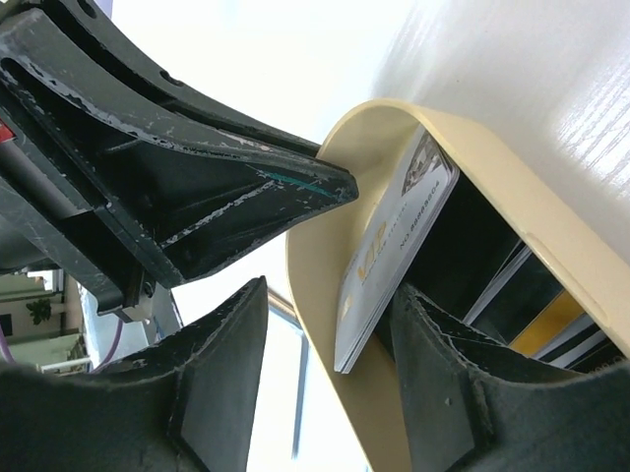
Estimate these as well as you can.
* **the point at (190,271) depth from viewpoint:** 17.0 cm
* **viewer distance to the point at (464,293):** 14.2 cm
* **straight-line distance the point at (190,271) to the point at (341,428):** 12.6 cm
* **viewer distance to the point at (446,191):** 11.8 cm
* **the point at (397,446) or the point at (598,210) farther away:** the point at (397,446)
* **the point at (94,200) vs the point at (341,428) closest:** the point at (94,200)
